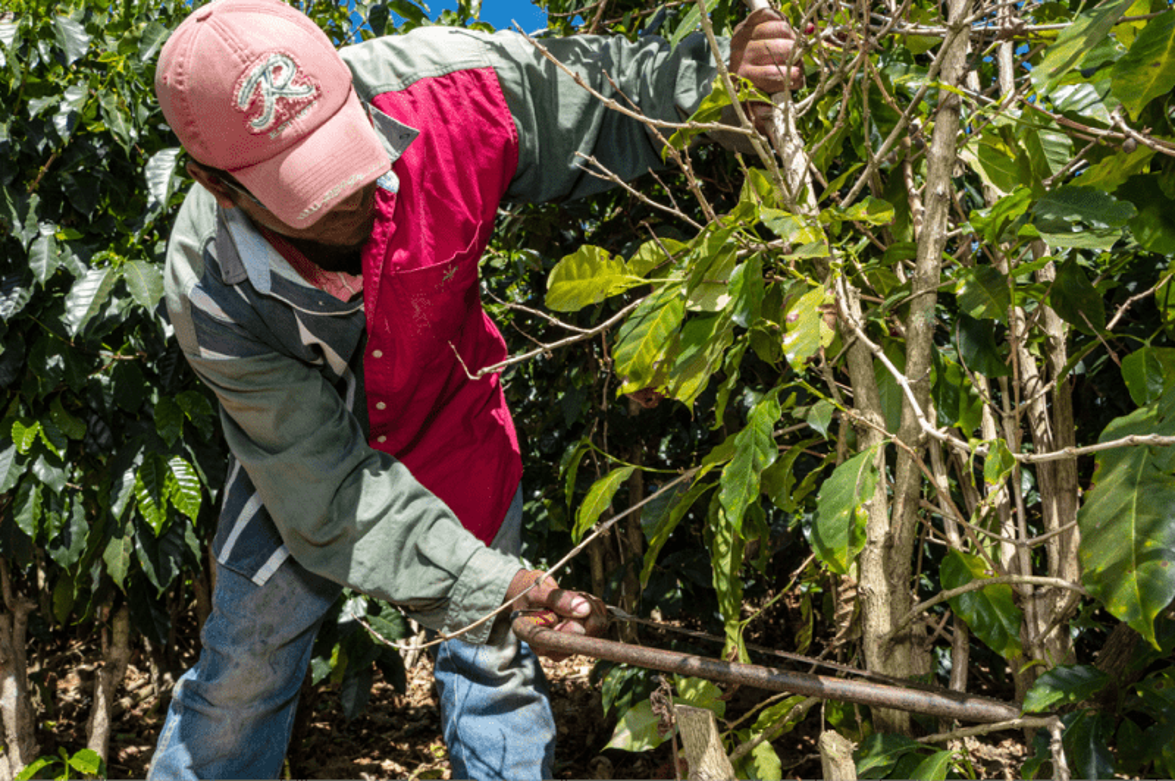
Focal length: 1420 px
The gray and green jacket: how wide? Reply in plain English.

From the image, the width of the gray and green jacket is estimated at 0.50 metres.

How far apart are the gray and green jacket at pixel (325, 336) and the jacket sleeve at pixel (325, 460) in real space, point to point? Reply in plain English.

The 3D distance between the gray and green jacket at pixel (325, 336) and the jacket sleeve at pixel (325, 460) comes to 0.14 metres.

